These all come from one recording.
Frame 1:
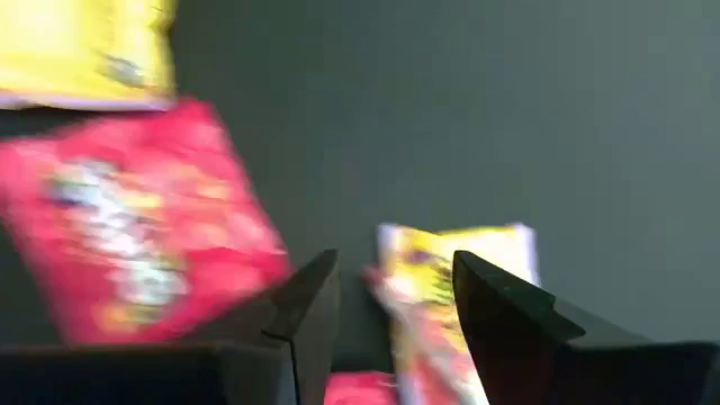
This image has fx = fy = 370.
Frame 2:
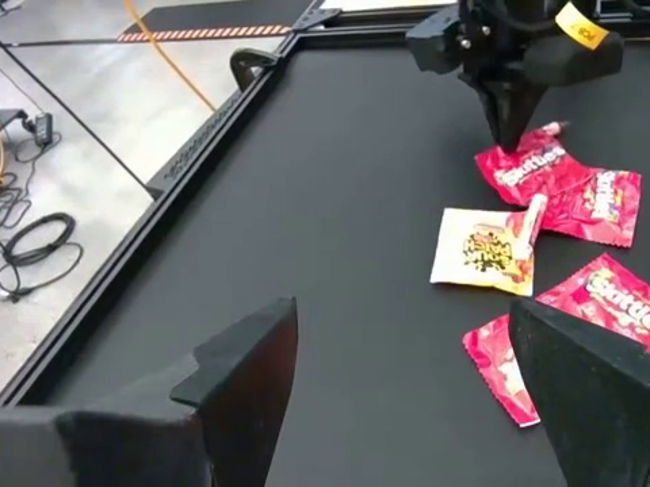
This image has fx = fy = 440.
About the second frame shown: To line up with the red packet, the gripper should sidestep right.
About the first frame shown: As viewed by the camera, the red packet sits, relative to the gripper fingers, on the left.
